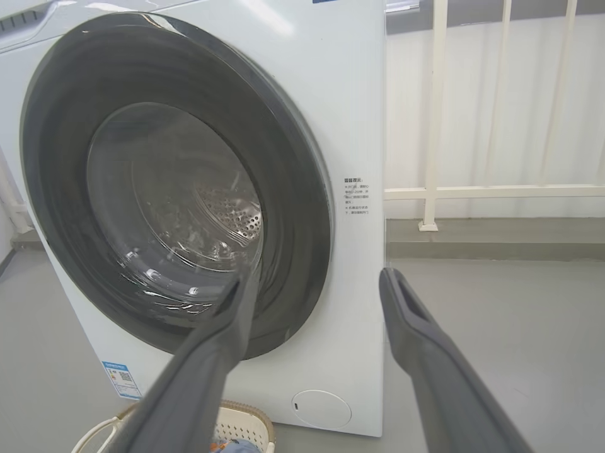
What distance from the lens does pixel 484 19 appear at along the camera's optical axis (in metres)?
1.093

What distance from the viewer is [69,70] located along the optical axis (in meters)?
0.382

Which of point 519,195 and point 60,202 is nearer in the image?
point 60,202

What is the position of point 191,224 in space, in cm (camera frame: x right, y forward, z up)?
(-18.1, 51.0, 0.3)

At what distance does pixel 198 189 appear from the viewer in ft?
1.562

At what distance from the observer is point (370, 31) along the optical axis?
0.323m

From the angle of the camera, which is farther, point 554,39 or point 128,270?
point 554,39

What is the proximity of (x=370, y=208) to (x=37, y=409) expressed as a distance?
930 millimetres

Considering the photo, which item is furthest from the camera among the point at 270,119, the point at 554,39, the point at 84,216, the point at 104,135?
the point at 554,39

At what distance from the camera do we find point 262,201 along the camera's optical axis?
0.393 m

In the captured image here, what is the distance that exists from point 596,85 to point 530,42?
0.878 ft

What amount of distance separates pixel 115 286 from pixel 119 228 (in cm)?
9.9

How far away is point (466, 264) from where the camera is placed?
44.98 inches

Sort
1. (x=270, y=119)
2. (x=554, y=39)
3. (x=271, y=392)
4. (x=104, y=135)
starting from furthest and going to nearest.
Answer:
1. (x=554, y=39)
2. (x=271, y=392)
3. (x=104, y=135)
4. (x=270, y=119)

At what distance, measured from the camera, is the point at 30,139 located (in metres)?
0.441

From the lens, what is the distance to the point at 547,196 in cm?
119.0

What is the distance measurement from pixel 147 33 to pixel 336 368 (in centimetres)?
51.0

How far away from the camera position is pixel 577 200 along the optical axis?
4.059 feet

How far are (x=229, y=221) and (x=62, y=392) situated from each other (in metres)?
0.719

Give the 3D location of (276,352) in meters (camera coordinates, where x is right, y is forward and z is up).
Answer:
(-0.046, 0.514, -0.213)

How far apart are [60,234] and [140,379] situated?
1.135 ft

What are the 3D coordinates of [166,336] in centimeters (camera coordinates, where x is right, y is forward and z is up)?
(-23.1, 51.3, -18.4)
